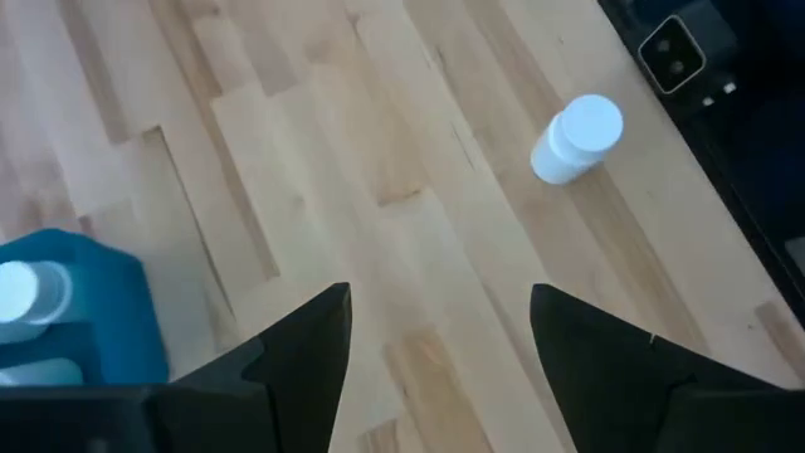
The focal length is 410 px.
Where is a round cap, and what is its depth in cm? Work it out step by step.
Pixel: (591, 118)
Opposite edges: (571, 102), (613, 144)
Span in pixels = sqrt((613 - 571)**2 + (144 - 102)**2) = 59 px
Physical span ~ 3.7 cm
Distance from the camera = focal length * physical span / span in pixels = 410 * 3.7 / 59 = 25.7 cm
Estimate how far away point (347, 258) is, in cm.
32.0
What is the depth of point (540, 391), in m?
0.296
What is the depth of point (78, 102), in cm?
36.3
